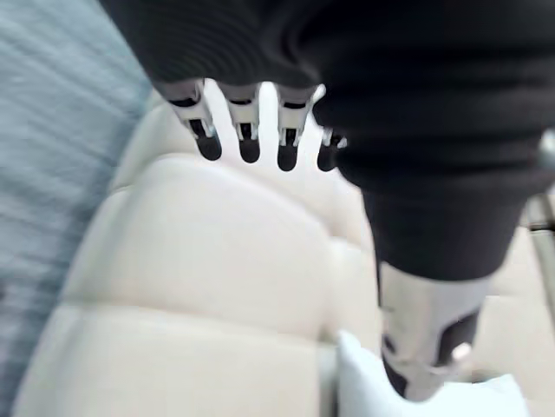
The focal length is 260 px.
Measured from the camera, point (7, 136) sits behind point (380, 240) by 15.4 inches.
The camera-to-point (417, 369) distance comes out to 3.4 inches.
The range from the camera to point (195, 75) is 2.8 inches.
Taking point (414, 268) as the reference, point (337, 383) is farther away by 12.5 inches.
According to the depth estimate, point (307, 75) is 2.4 inches from the camera.
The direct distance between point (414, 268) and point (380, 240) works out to 0.4 inches.
